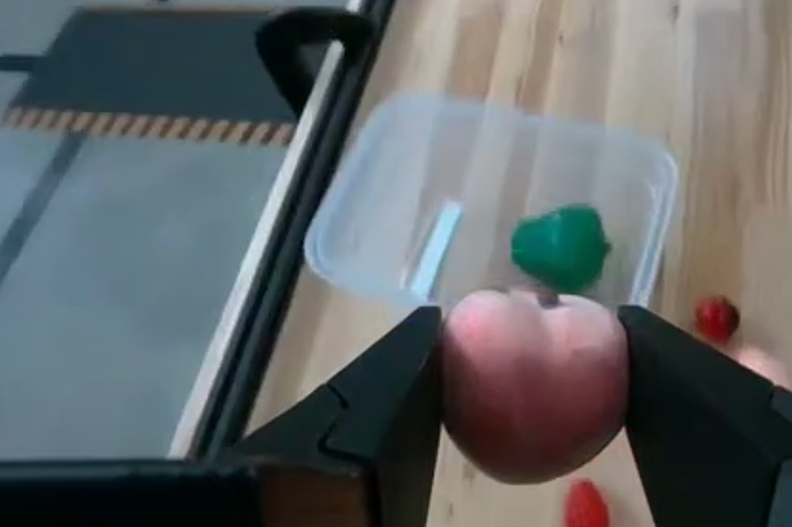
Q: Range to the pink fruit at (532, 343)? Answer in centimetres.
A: 9.1
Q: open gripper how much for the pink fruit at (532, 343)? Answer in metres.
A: 0.028
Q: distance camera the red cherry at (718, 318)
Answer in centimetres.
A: 33.3
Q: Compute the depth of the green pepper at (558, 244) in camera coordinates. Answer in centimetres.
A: 34.4
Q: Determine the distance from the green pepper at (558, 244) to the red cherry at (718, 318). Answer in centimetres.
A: 9.5
